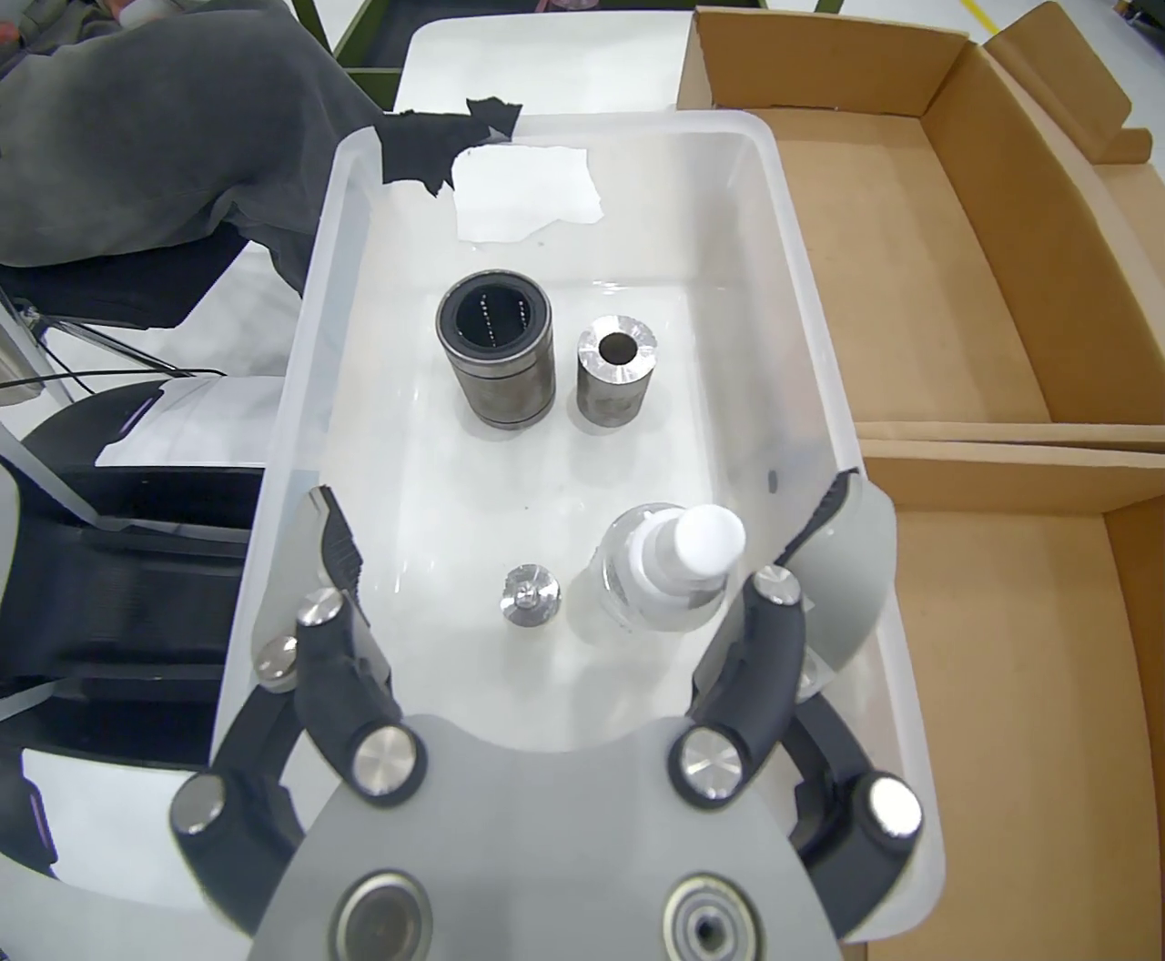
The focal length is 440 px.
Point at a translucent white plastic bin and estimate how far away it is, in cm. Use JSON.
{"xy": [693, 248], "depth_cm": 25.5}
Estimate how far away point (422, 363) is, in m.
0.266
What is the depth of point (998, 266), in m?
0.274
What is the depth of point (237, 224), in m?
0.436
